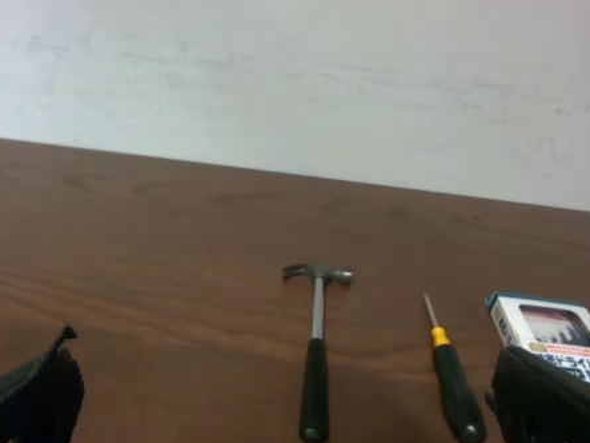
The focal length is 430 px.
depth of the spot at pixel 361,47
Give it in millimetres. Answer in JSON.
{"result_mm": 526}
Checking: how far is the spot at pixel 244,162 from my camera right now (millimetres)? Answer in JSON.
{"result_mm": 619}
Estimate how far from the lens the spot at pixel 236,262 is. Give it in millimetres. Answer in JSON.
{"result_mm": 425}
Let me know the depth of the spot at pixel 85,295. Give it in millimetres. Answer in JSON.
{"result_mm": 362}
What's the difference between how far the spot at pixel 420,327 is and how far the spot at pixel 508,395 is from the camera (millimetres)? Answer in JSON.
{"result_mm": 279}
